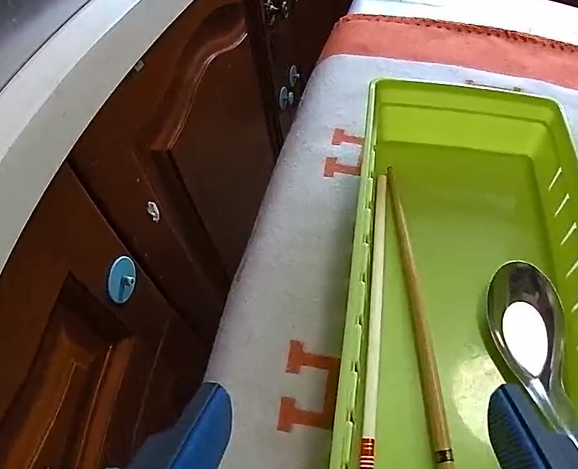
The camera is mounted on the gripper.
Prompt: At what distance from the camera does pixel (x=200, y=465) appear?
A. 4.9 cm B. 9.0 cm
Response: B

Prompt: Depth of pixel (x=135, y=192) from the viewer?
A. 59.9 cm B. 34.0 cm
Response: B

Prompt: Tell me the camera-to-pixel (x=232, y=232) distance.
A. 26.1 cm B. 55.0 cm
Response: B

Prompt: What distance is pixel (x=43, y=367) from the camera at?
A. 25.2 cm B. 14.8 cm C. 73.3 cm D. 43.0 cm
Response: A

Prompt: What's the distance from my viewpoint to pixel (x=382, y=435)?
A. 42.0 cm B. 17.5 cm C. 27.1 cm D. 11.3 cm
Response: B

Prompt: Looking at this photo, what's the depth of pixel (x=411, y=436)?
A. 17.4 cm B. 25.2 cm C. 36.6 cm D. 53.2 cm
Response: A

